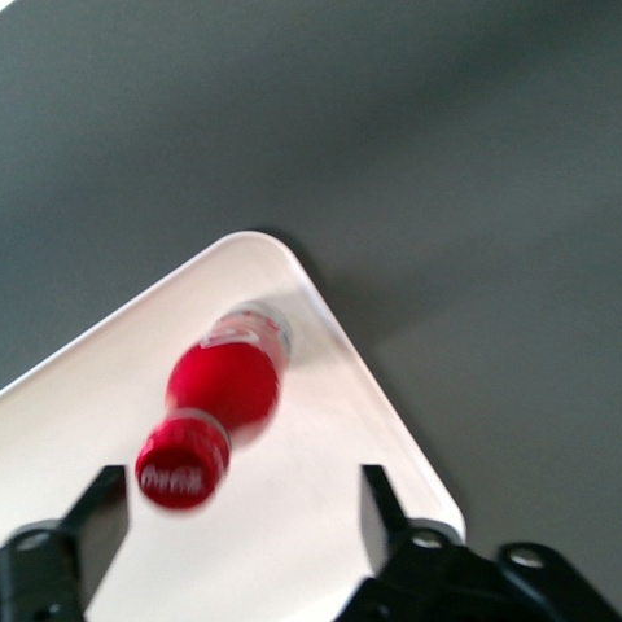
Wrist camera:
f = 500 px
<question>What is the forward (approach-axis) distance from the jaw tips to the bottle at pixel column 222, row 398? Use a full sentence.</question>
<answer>Along the gripper's pointing direction, the bottle at pixel column 222, row 398 lies ahead of the fingertips by 0.041 meters.</answer>
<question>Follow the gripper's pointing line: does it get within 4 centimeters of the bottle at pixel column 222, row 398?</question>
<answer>yes</answer>
